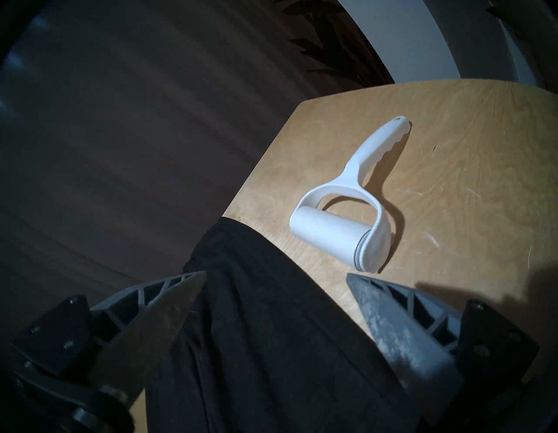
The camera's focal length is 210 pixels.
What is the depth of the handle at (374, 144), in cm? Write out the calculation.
Real span ≈ 2.5 cm
Edges: (367, 138), (384, 153)
Apparent span = √((384 - 367)² + (153 - 138)²) = 23 px
Distance = focal length · real span / apparent span = 210 · 2.5 / 23 = 22.8 cm
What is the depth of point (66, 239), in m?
0.906
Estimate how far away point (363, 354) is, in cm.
15.8
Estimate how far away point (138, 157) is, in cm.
95.9
